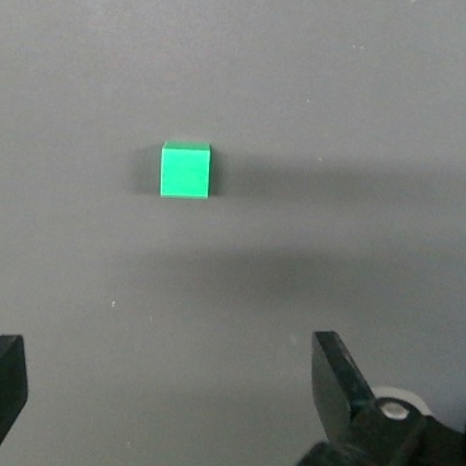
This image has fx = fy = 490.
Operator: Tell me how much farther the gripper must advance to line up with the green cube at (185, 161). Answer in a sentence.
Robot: The along-axis distance from the fingertips to the green cube at (185, 161) works out to 19.7 cm.
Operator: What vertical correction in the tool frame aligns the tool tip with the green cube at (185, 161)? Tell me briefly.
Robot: You'd move 5.9 cm up.
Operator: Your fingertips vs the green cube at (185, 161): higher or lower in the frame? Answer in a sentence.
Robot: In the frame, the fingertips appear lower than the green cube at (185, 161).
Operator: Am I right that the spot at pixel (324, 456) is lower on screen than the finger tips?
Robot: Yes.
